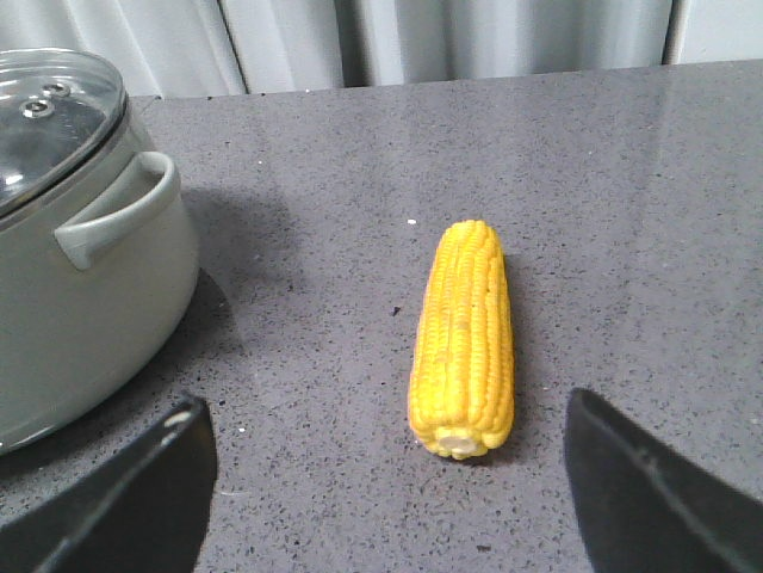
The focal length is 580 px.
What's the approach-axis offset to the pot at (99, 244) from the fingertips?

17.4 centimetres ahead.

What is the fingertip distance to the corn?

Around 16.2 centimetres to the corn.

Find the left/right offset of the pot relative to the tips of the gripper.

About 13.7 centimetres left, I think.

